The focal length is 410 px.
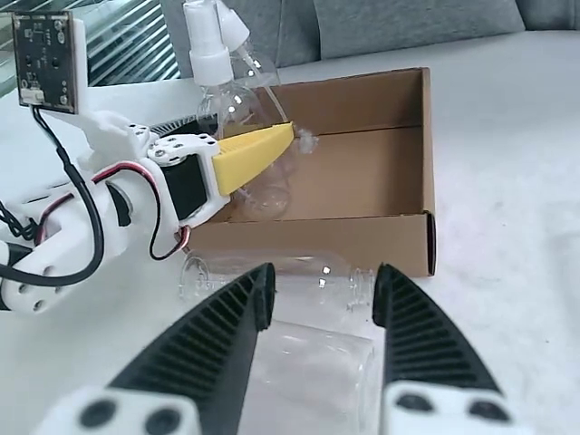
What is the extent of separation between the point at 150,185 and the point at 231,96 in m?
0.11

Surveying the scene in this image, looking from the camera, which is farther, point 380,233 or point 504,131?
point 504,131

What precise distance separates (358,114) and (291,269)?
183 mm

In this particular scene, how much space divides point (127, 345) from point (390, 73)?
29.5 centimetres

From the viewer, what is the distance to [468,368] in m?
0.09

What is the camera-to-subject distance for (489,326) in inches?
8.74

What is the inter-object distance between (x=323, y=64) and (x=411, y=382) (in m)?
0.49

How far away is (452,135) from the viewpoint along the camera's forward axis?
0.35m

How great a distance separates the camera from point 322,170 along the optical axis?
0.38 metres

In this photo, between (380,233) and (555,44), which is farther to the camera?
(555,44)

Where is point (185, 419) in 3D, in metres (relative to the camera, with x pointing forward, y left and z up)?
(0.072, 0.020, -0.035)

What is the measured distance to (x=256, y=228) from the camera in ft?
0.89

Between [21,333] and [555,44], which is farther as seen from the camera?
[555,44]

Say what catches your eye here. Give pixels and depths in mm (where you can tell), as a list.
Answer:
- box floor (362, 172): 365 mm
- topless clear bottle (310, 283)

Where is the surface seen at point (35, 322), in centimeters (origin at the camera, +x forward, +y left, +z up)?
(30.8, 19.7, -7.9)

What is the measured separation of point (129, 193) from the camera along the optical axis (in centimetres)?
21.4

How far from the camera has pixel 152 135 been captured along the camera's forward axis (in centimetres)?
23.0

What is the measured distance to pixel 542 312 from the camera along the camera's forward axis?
0.729 feet
